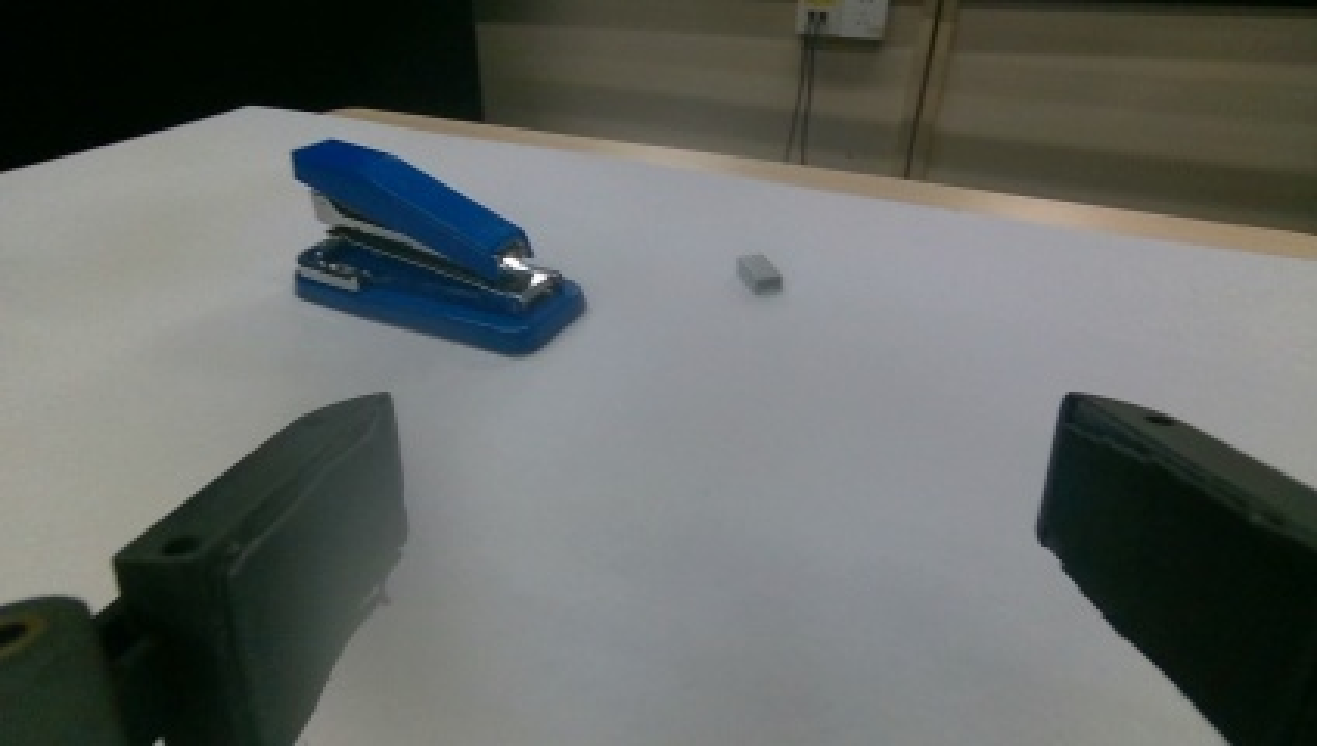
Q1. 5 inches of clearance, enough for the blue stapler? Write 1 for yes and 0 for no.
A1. 1

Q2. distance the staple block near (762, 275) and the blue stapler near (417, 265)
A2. Estimated: 5.8 inches.

